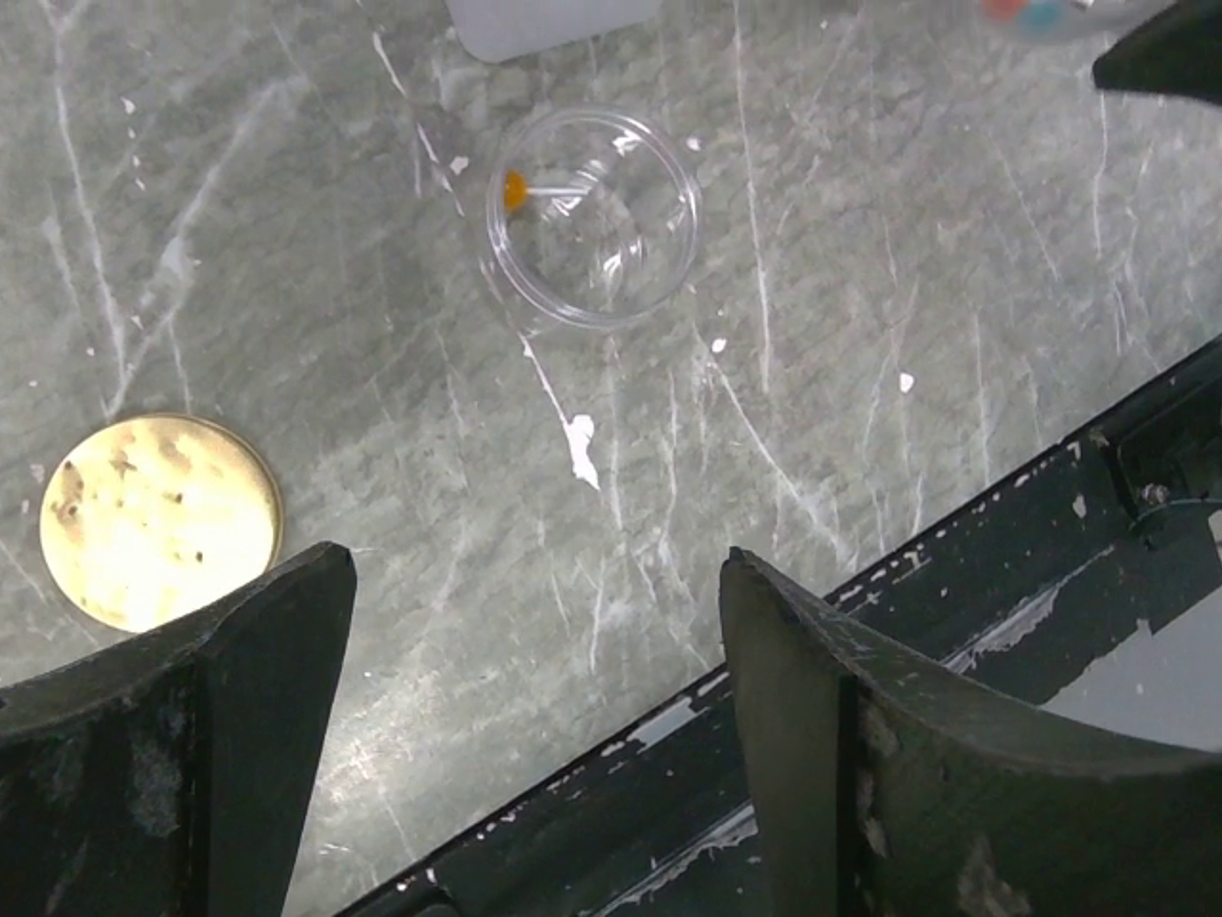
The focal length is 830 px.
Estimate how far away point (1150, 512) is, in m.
0.454
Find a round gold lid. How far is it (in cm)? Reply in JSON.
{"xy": [161, 522], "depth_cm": 30.9}
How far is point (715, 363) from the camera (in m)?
0.387
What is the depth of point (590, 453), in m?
0.369
